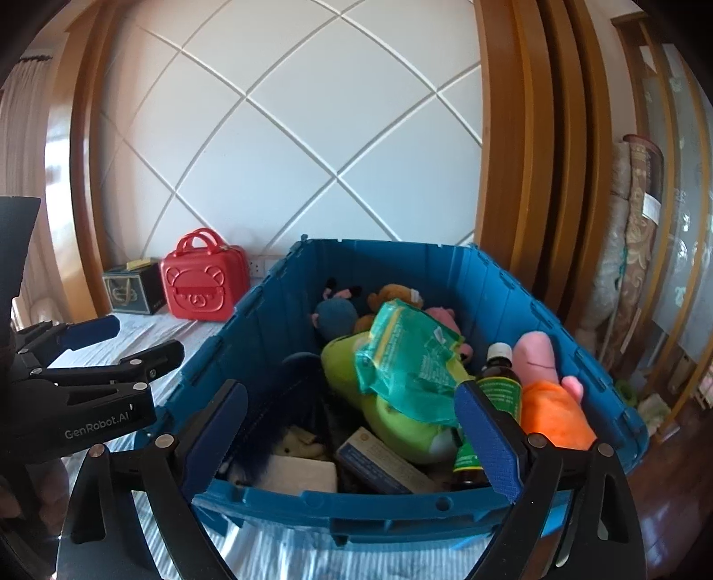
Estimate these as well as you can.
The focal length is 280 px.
> What is the distance between the camera and the long white box at <379, 464>?
A) 13.4 centimetres
B) 22.4 centimetres
B)
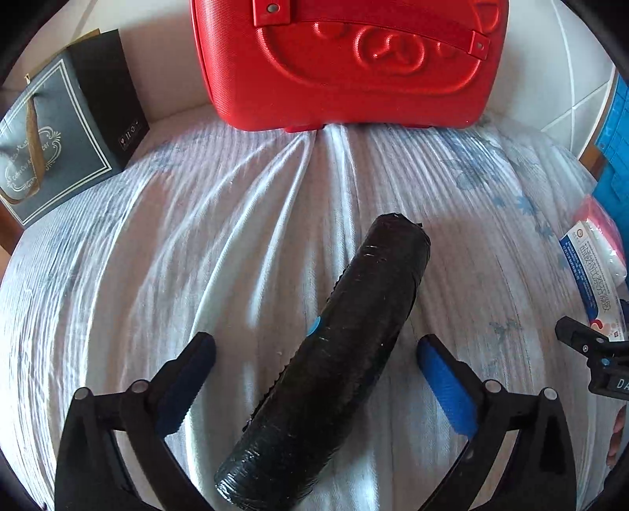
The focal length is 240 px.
> What is the distance between the camera and the black wrapped roll at <338, 353>?
A) 4.3 centimetres
B) 8.4 centimetres
B)
